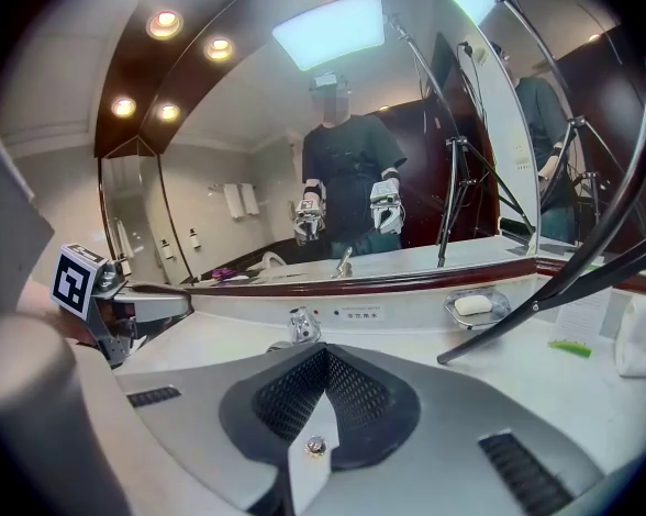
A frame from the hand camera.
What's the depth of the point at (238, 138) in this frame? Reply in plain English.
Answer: The point at (238, 138) sits 62.0in from the camera.
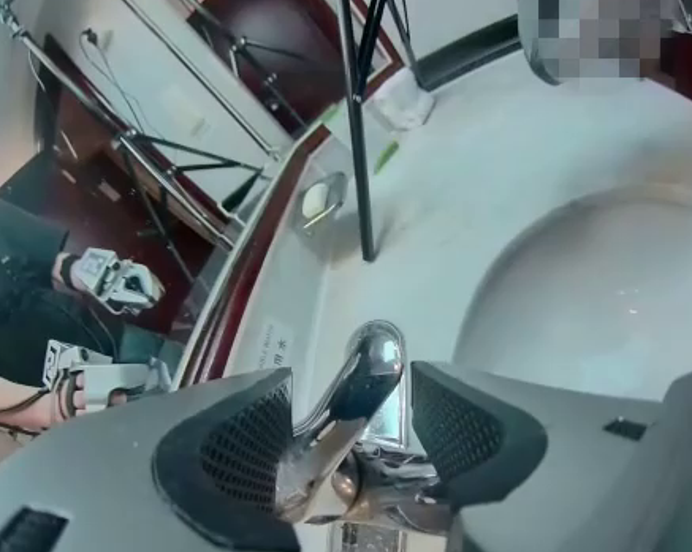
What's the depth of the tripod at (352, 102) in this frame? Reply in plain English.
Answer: The tripod at (352, 102) sits 8.2in from the camera.
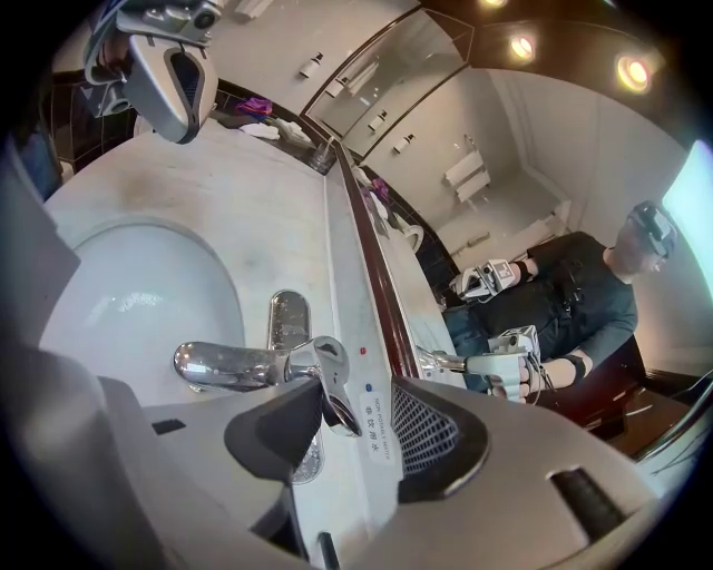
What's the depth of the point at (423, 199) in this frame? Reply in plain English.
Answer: The point at (423, 199) sits 56.3in from the camera.
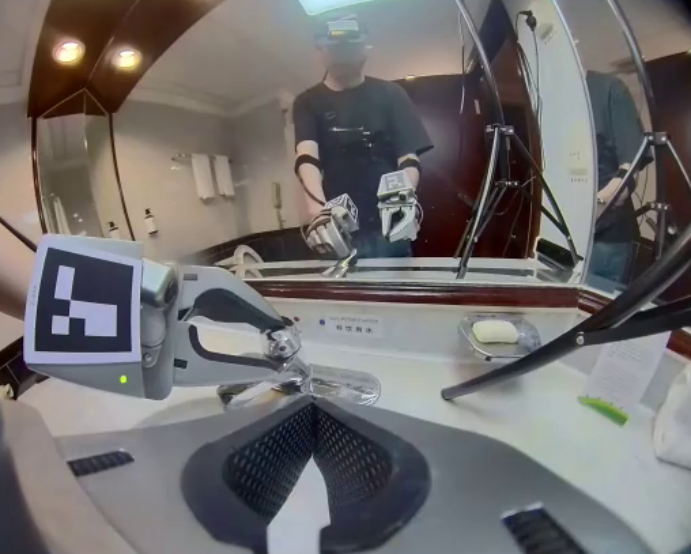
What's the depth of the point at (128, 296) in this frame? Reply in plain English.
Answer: The point at (128, 296) sits 3.1in from the camera.
